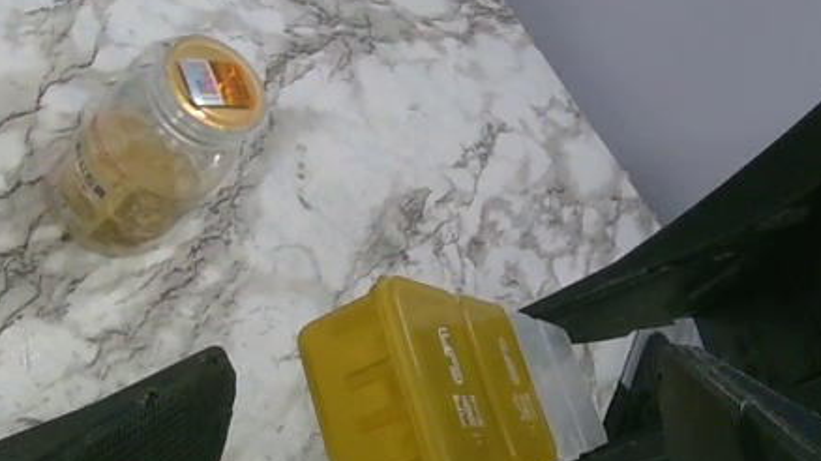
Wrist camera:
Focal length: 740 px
Camera view: the round amber jar left or right of the gripper?

left

Along the approach vector, what's the offset from the TCP to the round amber jar, in centimetres? No need to be exact.

12 cm

